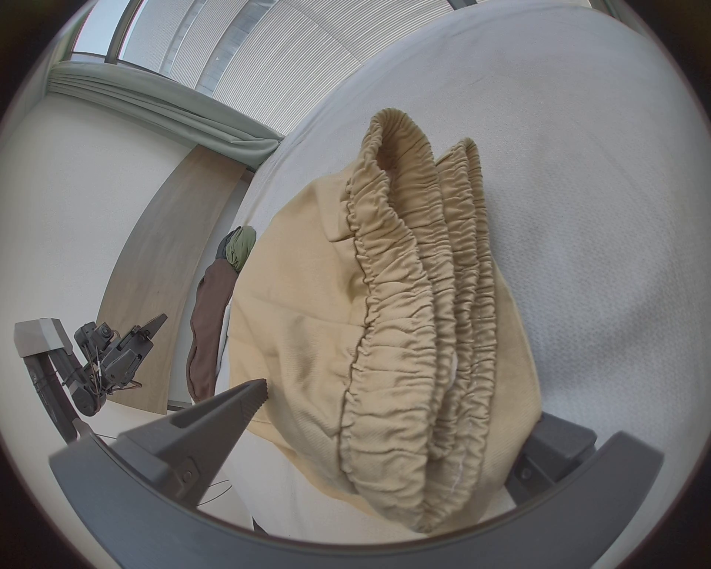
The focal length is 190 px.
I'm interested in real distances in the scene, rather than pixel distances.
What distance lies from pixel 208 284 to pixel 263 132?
40.73 inches

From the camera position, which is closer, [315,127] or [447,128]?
[447,128]

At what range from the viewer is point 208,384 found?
32.9 cm

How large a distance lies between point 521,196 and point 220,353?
1.605 ft

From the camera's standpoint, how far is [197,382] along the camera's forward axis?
0.356 meters

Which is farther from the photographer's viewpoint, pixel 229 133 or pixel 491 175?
pixel 229 133

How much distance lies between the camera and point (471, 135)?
9.8 cm

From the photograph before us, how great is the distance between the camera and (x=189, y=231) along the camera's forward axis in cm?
78.1

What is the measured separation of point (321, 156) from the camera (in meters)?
0.281

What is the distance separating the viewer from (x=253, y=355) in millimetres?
109

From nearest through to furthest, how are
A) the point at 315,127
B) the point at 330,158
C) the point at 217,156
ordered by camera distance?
the point at 330,158
the point at 315,127
the point at 217,156

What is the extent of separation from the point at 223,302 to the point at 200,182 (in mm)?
1012

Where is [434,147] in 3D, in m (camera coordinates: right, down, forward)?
(0.060, -0.103, 0.118)

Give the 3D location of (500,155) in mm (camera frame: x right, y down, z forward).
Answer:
(85, -75, 81)

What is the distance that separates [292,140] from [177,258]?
0.750m

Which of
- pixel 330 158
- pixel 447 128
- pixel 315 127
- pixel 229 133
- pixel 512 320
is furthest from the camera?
pixel 229 133

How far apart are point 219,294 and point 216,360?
149 millimetres

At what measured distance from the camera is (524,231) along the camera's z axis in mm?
67

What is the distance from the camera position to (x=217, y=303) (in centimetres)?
37.9

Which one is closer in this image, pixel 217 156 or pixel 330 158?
pixel 330 158

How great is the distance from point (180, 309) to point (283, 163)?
758 millimetres

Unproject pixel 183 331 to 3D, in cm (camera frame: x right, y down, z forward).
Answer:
(-76.9, 20.8, 67.9)

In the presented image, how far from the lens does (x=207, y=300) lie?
1.337 feet
